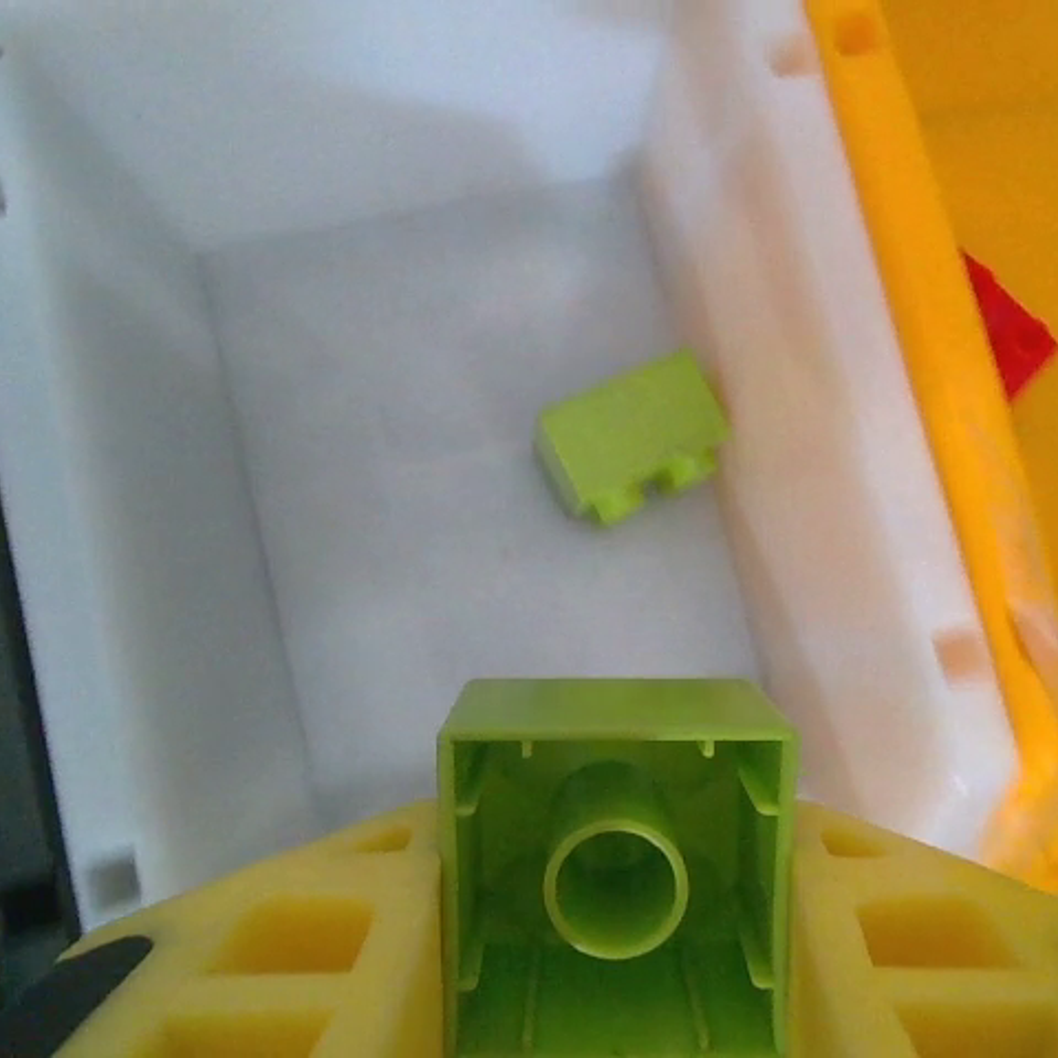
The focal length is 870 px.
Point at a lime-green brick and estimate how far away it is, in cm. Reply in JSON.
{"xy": [618, 810], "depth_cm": 7.6}
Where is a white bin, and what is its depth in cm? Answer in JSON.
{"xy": [289, 254], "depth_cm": 18.9}
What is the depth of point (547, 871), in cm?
7.5
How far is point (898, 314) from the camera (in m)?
0.121
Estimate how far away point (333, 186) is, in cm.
17.3
